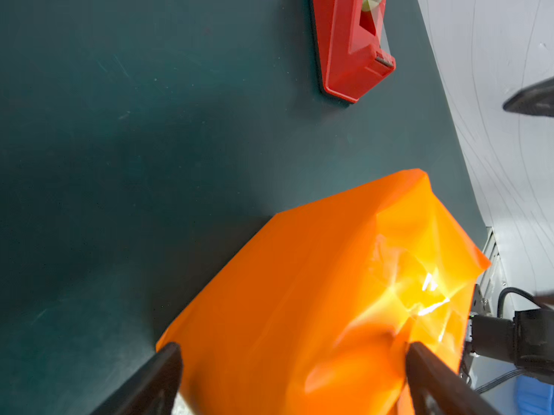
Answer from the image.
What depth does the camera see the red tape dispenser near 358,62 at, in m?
Maybe 0.254 m.
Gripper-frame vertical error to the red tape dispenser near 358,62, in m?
Nudge it 0.105 m up.
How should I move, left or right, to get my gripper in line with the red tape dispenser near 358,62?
right
